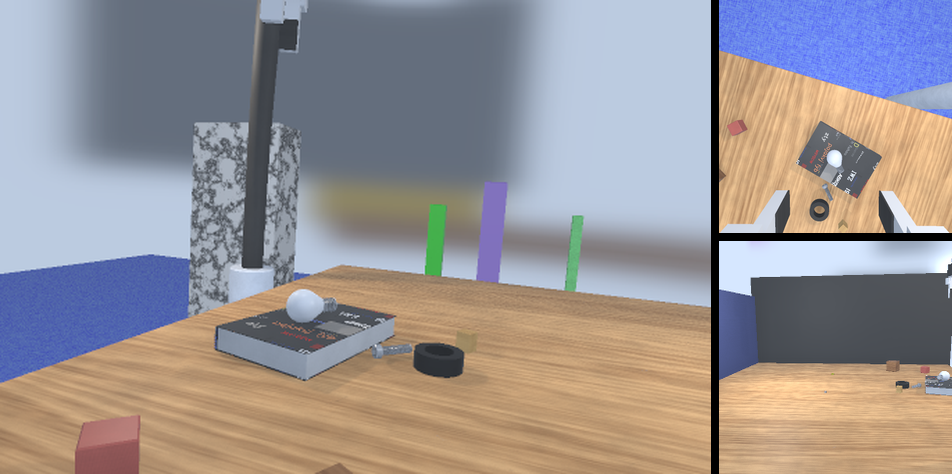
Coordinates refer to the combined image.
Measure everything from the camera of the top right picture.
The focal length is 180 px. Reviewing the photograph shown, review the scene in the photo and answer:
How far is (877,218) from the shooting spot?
0.51 metres

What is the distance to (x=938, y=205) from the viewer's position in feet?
1.68

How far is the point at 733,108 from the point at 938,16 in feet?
4.66

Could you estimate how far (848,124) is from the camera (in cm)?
50.3

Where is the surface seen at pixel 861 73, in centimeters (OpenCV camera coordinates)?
(18.0, -30.4, 128.9)

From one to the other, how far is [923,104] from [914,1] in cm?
92.5

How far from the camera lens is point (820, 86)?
0.50 meters

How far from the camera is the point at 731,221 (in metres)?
0.51

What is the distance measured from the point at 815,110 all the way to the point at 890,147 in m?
0.23

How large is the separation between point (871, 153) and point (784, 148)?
23.6cm

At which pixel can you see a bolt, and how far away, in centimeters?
(827, 191), 49.7 centimeters

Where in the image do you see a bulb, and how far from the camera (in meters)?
(835,160), 0.440 meters

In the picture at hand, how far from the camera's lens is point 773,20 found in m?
1.27

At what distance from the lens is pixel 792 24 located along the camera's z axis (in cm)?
127.2

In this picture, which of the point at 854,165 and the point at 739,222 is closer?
the point at 854,165

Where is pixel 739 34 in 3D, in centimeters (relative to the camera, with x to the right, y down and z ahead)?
(-67.4, -58.1, 127.1)

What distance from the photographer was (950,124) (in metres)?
0.51

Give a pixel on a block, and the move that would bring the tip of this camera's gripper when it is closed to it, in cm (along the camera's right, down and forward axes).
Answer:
(843,226), offset (2.1, 21.9, 33.2)

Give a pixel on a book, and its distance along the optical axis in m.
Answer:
(852,159), 0.479 m
